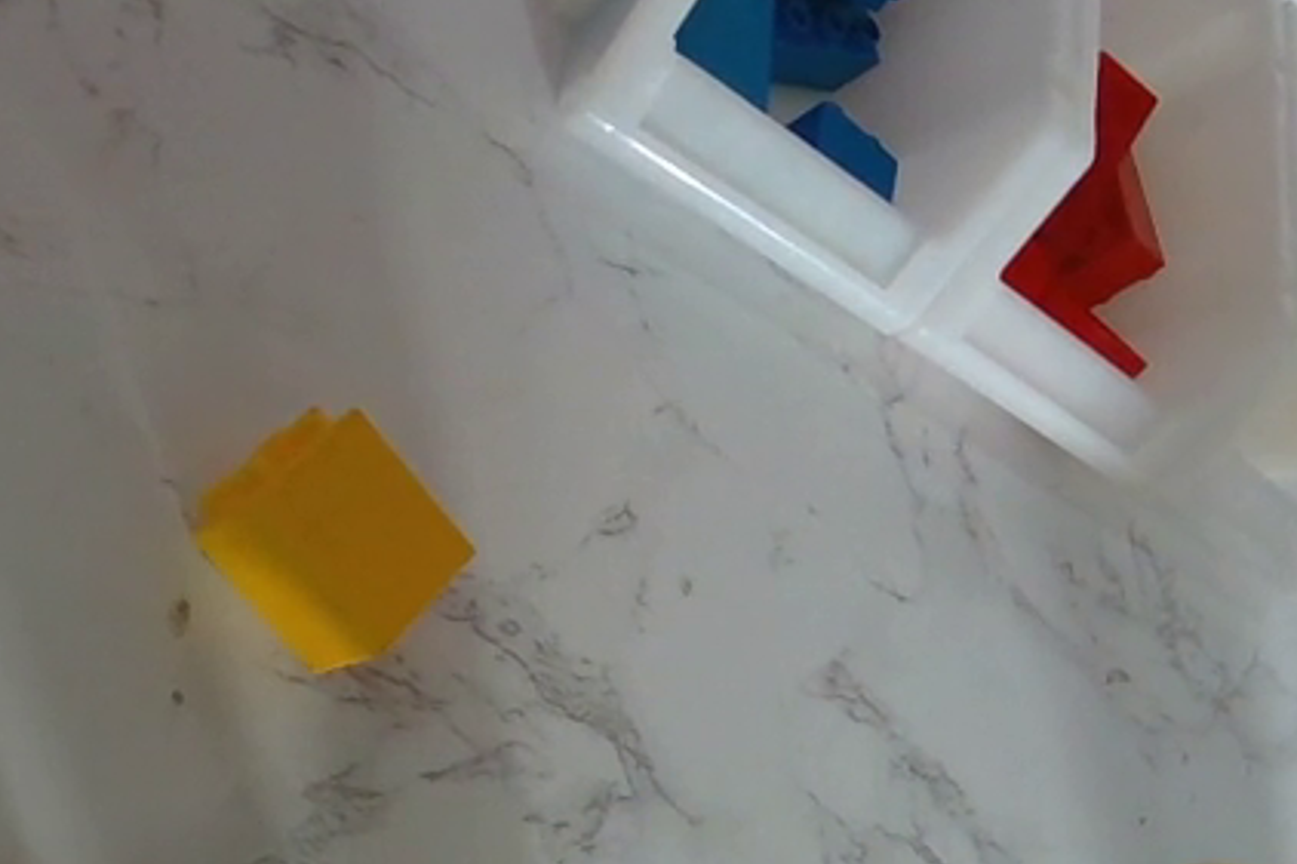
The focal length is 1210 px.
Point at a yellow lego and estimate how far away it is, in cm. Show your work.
Position in the image: (330, 536)
Edges: (255, 453), (410, 628)
Apparent span = √((410 - 255)² + (628 - 453)²) = 234 px
Physical span ≈ 4.6 cm
Distance = focal length · physical span / apparent span = 1210 · 4.6 / 234 = 23.8 cm
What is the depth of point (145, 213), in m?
0.251
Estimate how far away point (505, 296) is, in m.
0.300
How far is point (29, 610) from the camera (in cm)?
22.3
